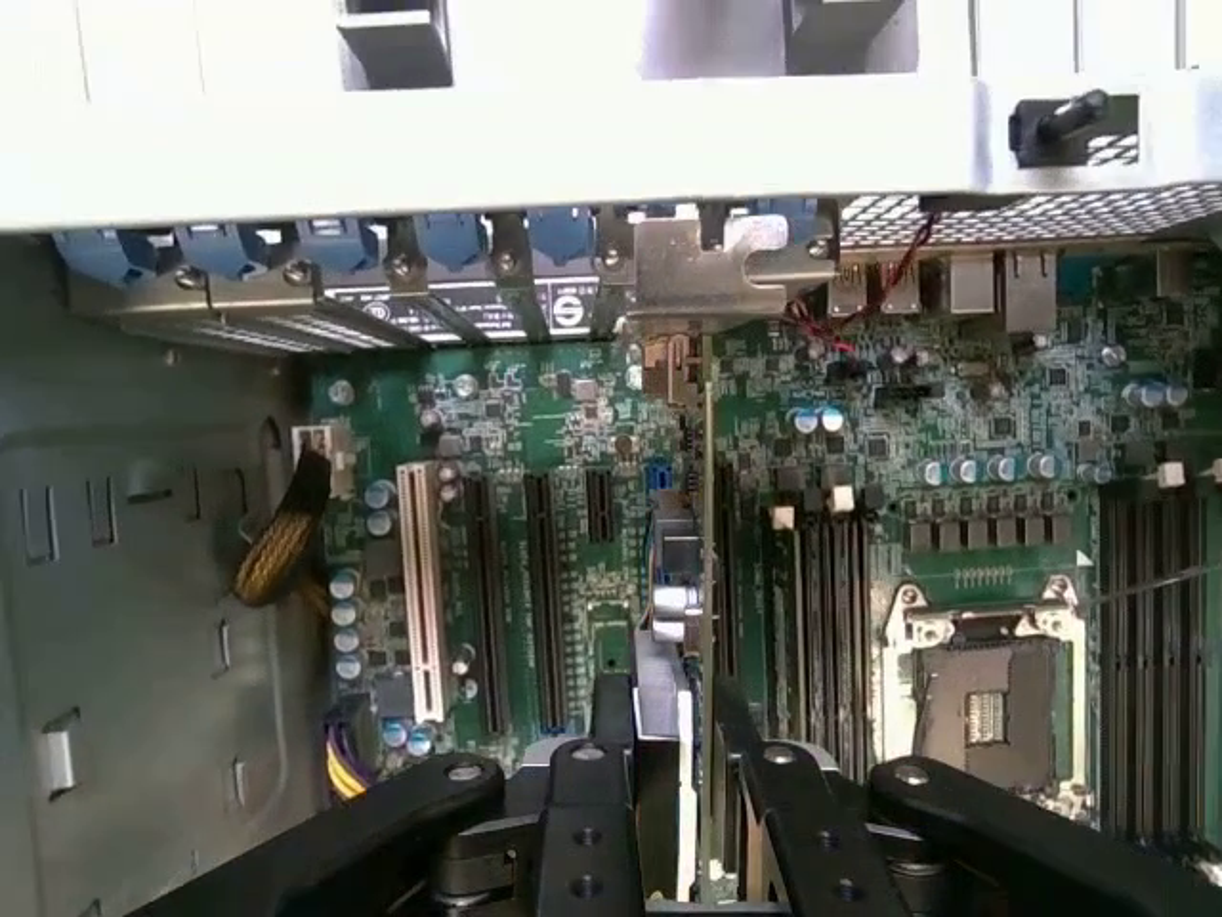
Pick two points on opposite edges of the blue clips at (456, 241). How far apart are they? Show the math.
Physical span ≈ 1.1 cm
Opposite edges: (421, 241), (485, 241)
Apparent span = 485 - 421 = 64 px
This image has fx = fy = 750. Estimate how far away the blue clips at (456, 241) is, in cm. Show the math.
Depth = focal length × physical span / apparent span = 750 × 1.1 / 64 = 12.9 cm
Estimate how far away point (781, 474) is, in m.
0.26
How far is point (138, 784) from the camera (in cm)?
15.9
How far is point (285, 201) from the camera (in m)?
0.10
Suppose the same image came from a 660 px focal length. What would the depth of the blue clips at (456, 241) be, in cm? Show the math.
Depth = focal length × physical span / apparent span = 660 × 1.1 / 64 = 11.3 cm
